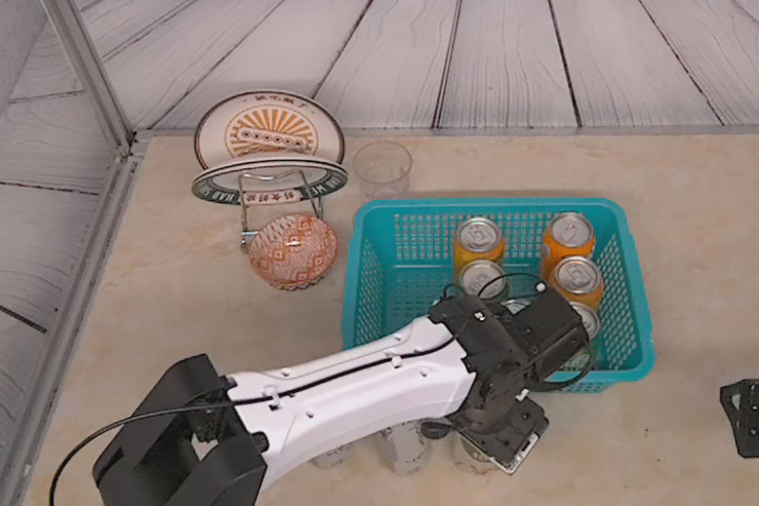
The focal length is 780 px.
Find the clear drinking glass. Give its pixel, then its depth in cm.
(383, 166), 113.5 cm
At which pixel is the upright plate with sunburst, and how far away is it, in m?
(253, 123), 1.031 m
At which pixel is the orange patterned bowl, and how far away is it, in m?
(293, 253), 1.075 m
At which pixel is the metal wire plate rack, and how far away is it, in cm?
(240, 188), 102.1 cm
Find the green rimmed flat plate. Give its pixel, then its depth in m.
(256, 181), 1.009 m
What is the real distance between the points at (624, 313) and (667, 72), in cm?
43.2
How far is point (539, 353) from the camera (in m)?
0.648
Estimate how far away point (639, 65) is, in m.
1.168
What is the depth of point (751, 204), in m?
1.155
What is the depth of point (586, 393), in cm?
92.9
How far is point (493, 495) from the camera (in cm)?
87.3
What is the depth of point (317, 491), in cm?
87.7
